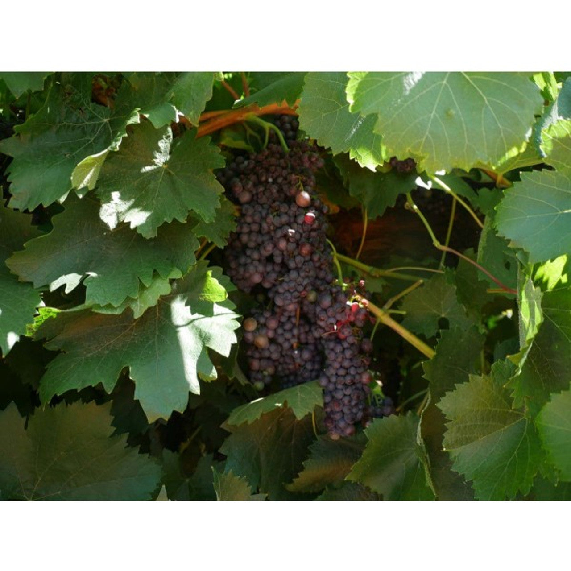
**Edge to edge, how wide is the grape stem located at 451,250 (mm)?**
3 millimeters

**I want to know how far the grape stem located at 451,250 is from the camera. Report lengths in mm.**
988 millimeters

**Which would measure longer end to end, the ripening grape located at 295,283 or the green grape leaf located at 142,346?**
the ripening grape

